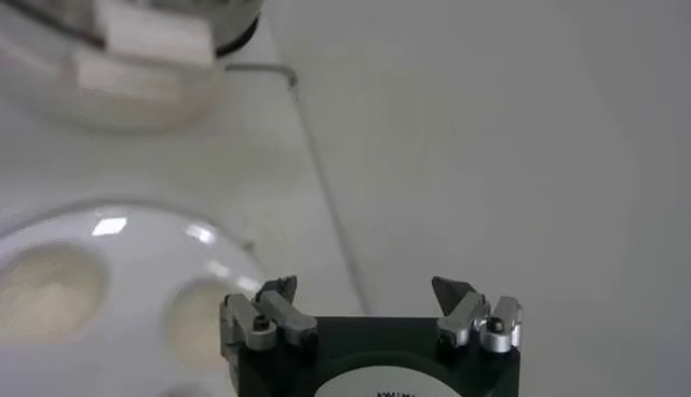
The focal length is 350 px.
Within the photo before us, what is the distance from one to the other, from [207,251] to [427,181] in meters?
0.282

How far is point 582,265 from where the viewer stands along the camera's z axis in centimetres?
32.5

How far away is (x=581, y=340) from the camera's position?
13.05 inches

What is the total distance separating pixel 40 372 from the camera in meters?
0.297

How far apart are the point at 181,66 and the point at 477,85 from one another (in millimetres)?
310

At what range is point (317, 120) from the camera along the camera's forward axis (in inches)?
22.08

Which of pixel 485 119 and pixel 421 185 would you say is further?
pixel 421 185

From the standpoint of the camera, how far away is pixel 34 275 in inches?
12.33

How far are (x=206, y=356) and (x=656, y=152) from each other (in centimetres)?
44.5

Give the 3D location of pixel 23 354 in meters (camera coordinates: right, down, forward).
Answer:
(-0.273, 0.129, 0.295)

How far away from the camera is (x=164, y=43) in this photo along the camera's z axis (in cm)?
31.5

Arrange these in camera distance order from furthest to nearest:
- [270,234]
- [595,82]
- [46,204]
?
1. [270,234]
2. [46,204]
3. [595,82]

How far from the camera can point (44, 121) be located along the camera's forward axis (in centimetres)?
36.4

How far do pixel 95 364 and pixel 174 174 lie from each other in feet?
0.670

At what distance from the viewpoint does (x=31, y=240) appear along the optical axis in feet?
1.039

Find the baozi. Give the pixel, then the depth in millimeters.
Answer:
(43, 291), 314 millimeters

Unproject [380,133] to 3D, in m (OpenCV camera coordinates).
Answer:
(0.045, -0.097, 0.514)

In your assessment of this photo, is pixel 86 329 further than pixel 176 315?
No
